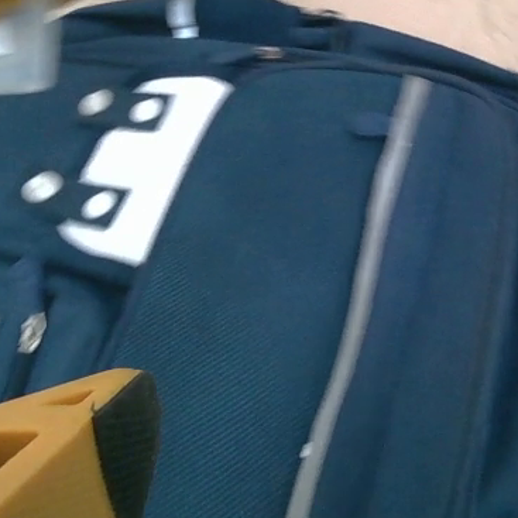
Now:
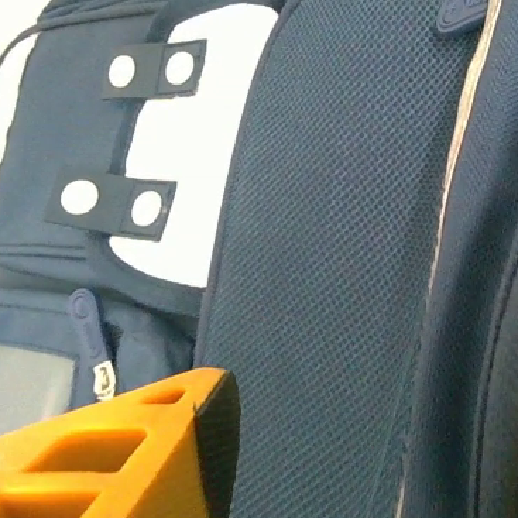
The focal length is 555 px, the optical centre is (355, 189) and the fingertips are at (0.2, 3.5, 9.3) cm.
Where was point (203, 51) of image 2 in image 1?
[170, 103]
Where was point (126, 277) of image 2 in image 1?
[69, 253]
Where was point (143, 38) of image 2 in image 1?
[123, 83]
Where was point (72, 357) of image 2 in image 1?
out of view
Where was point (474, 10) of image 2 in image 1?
[380, 128]
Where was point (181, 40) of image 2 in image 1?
[151, 91]
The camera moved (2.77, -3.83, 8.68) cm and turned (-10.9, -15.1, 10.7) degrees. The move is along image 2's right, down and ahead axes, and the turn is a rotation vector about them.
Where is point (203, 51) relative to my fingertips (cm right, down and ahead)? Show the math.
Match in image 1: (170, 103)
Lens distortion: small
Corrected for the turn = (170, 103) rotated by (10.9, 15.1, -10.7) degrees = (296, 21)
Parallax in x = 296 − 203 = 93 px
Pixels from centre = 296 − 355 = -59 px
Depth = (focal length × move right − pixels from centre × move ahead) ÷ parallax = (555 × 2.77 − (-59) × 8.68) ÷ 93 = (1537.35 − (-512.12)) ÷ 93 = 2049.47 ÷ 93 = 22.0 cm
Right of the camera = (x − centre x) × depth ÷ focal length = (203 − 355) × 22.0 ÷ 555 = -6.0 cm
Down from the camera = (y − centre y) × depth ÷ focal length = (51 − 189) × 22.0 ÷ 555 = -5.5 cm
Offset = (right, down, depth) − fingertips = (-6.0, -5.5, 22.0) − (0.2, 3.5, 9.3) = (-6.2, -9.0, 12.7) cm
If I closed now, would that point be between the fingertips? no
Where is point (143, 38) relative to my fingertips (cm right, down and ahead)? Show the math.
Match in image 1: (123, 83)
Lens distortion: small
Corrected for the turn = (123, 83) rotated by (10.9, 15.1, -10.7) degrees = (249, 12)
Parallax in x = 249 − 143 = 106 px
Pixels from centre = 249 − 355 = -106 px
Depth = (focal length × move right − pixels from centre × move ahead) ÷ parallax = (555 × 2.77 − (-106) × 8.68) ÷ 106 = (1537.35 − (-920.08)) ÷ 106 = 2457.43 ÷ 106 = 23.2 cm
Right of the camera = (x − centre x) × depth ÷ focal length = (143 − 355) × 23.2 ÷ 555 = -8.9 cm
Down from the camera = (y − centre y) × depth ÷ focal length = (38 − 189) × 23.2 ÷ 555 = -6.3 cm
Offset = (right, down, depth) − fingertips = (-8.9, -6.3, 23.2) − (0.2, 3.5, 9.3) = (-9.1, -9.8, 13.9) cm
If I closed now, would that point be between the fingertips? no
